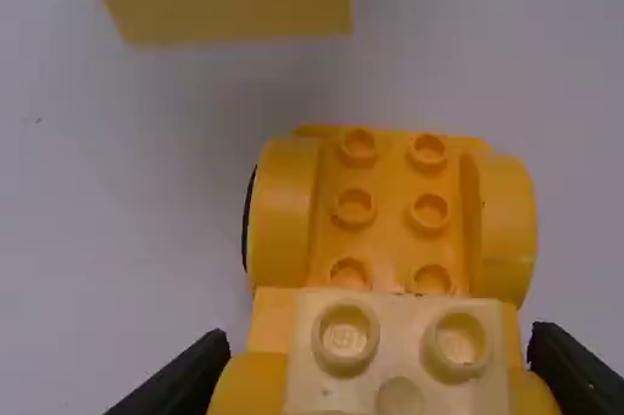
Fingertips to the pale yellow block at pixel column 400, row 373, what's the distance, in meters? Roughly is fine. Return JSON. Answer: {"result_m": 0.03}
